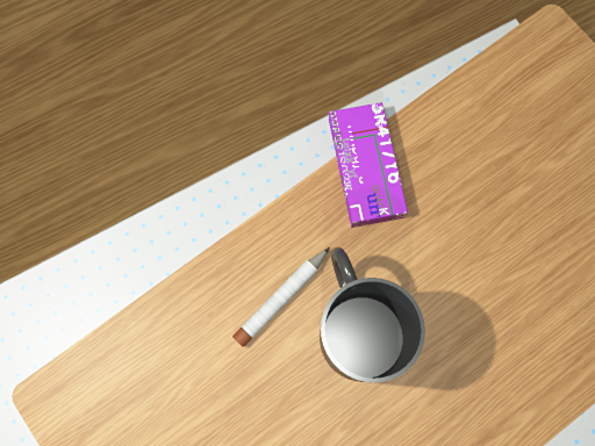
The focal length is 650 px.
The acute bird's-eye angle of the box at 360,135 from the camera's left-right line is 79 deg.
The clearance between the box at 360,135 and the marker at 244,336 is 2.9 centimetres.
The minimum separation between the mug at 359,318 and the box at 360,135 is 4.0 centimetres.
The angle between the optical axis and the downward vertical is 14 deg.
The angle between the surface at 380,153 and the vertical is 90 deg.
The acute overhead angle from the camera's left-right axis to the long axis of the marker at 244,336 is 46 deg.
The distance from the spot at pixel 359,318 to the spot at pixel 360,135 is 17.0 centimetres.
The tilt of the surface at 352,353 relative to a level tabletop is 0 deg.
